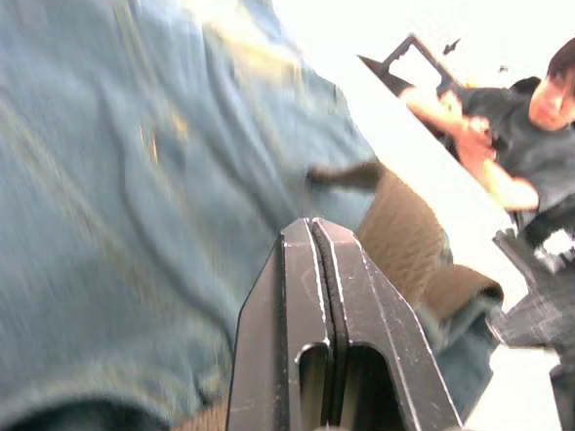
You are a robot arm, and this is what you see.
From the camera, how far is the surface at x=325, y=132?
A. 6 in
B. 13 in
B
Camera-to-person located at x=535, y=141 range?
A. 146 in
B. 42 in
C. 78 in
B
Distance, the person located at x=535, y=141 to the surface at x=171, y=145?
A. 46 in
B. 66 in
A
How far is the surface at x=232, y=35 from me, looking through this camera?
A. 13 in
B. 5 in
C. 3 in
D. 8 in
A
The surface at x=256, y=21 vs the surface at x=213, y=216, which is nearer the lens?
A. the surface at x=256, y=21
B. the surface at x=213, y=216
B
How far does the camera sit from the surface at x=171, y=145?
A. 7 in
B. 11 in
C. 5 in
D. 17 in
A
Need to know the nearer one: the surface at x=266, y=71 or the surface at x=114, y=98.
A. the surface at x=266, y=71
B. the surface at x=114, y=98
B
